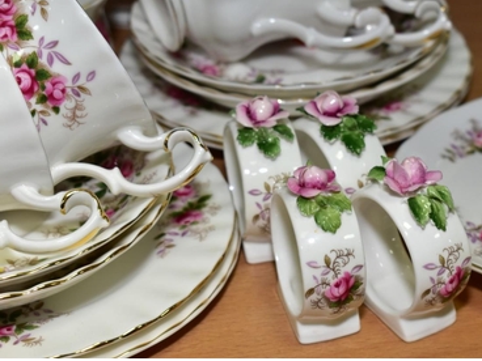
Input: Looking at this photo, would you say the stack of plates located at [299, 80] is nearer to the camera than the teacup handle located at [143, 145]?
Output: No
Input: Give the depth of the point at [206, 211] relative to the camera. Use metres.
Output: Approx. 0.465 metres
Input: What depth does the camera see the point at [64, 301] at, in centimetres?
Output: Approx. 43.7 centimetres
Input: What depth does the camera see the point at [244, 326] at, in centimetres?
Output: Approx. 44.8 centimetres
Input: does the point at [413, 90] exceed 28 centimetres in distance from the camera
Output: Yes
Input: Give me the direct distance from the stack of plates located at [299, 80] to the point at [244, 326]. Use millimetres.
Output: Approx. 121 millimetres
